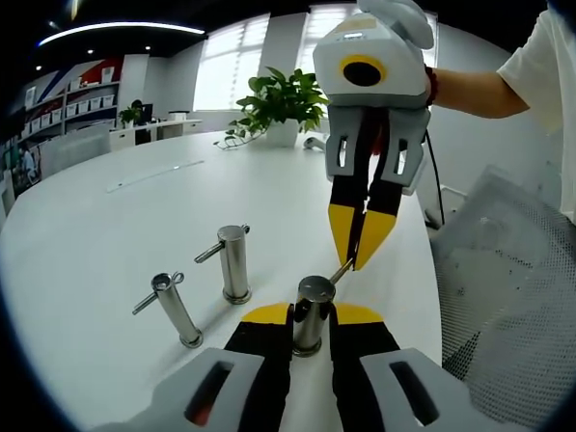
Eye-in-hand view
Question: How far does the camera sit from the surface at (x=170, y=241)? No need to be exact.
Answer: 21 centimetres

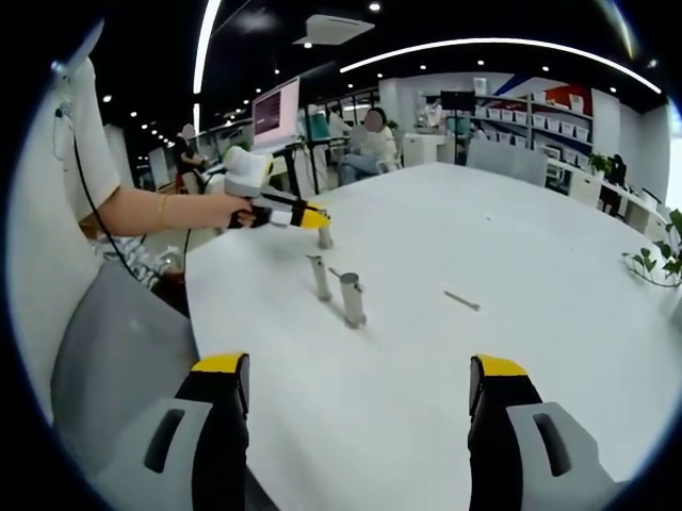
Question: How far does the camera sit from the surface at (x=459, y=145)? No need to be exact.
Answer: 356 centimetres

